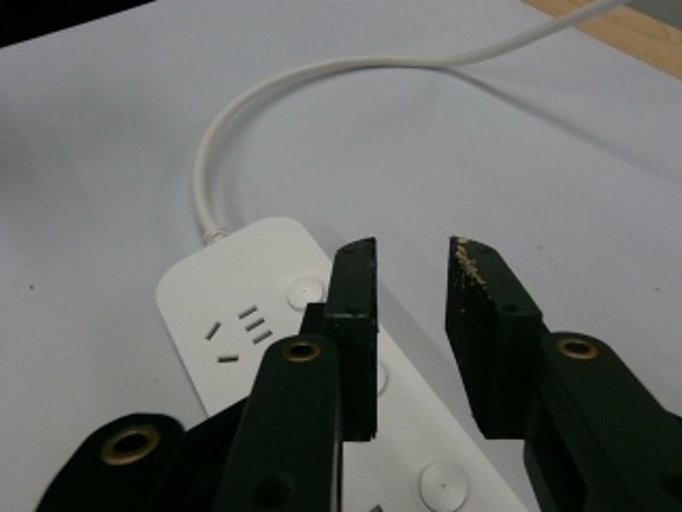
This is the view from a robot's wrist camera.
### Compared with the point at (169, 182), is the point at (474, 453) closer to the camera?
(1) Yes (2) No
1

### Which of these two is further from the camera: the point at (374, 114), the point at (250, 254)?
(1) the point at (374, 114) (2) the point at (250, 254)
1

### need distance the point at (361, 212) to the point at (374, 114)
(1) 83 mm (2) 48 mm
1

### Based on this photo, what's the distance between the point at (474, 453) and the point at (406, 56)?
(1) 264 mm (2) 153 mm (3) 52 mm (4) 89 mm
1

### Estimate the camera's range to the point at (220, 154).
(1) 156 mm (2) 285 mm (3) 86 mm
2

### In this photo, does the point at (406, 56) lie less than 610 mm from the point the shot was taken from?
(1) Yes (2) No
1

### From where this photo was taken, how far away is the point at (361, 212)?
(1) 245 mm (2) 366 mm
1

